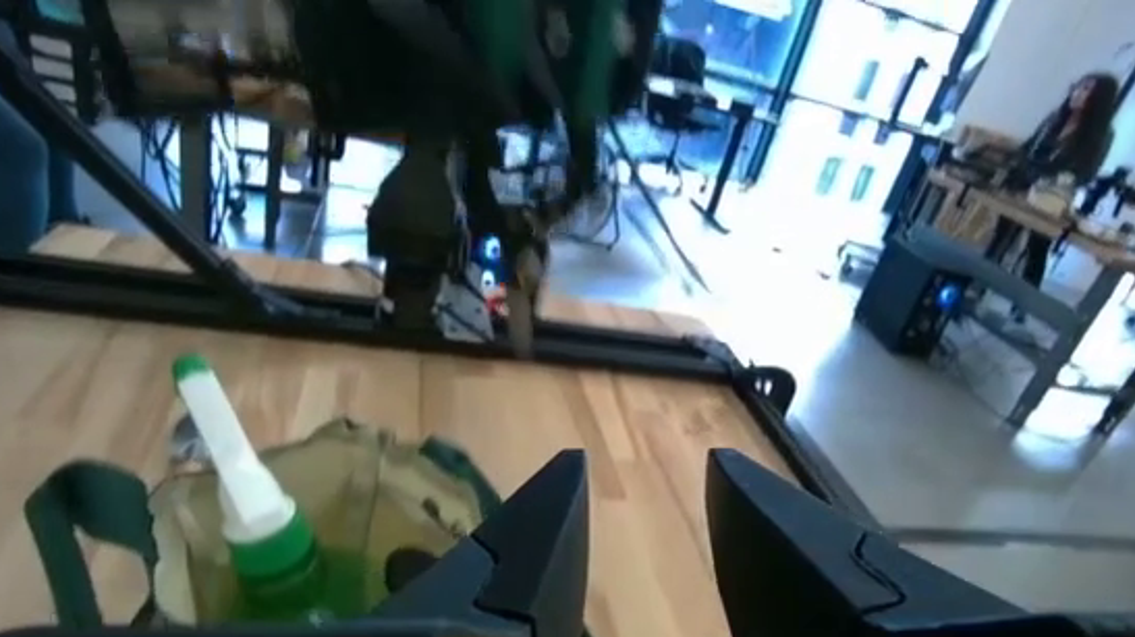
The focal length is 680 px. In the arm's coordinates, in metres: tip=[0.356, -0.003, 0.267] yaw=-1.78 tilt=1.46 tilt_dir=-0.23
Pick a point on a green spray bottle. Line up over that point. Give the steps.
Green spray bottle: at (247, 517)
Where the gripper would land: below the image
Error right in the image ≈ -0.116 m
Error up in the image ≈ 0.104 m
Image right, in the arm's axes = (cos(yaw), sin(yaw)) = (cos(-1.78), sin(-1.78)) = (-0.208, -0.978)
Image up, in the arm's axes = (-sin(yaw), cos(yaw)) = (0.978, -0.208)
Move = error right × image right + error up × image up = -0.116 × (-0.208, -0.978) + 0.104 × (0.978, -0.208) = (0.126, 0.092) m
Target = tip + move = (0.356, -0.003) + (0.126, 0.092) = (0.482, 0.089) m
Length of the move = √(0.126² + 0.092²) = 0.156 m
Lined up before moving (within 0.02 m)? 0.156 ≥ 0.02, so no
